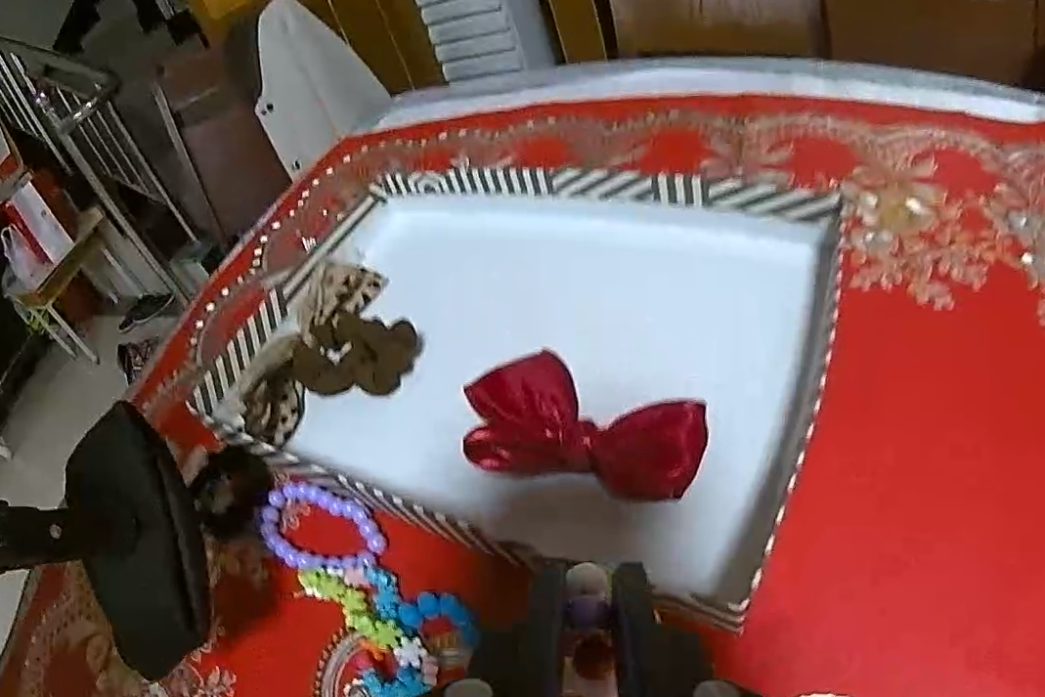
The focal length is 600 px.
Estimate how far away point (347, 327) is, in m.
0.337
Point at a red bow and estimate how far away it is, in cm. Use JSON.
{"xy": [645, 455], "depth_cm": 24.2}
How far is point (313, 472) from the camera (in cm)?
26.4
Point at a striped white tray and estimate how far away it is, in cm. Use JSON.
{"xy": [667, 286], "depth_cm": 31.8}
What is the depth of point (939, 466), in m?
0.224
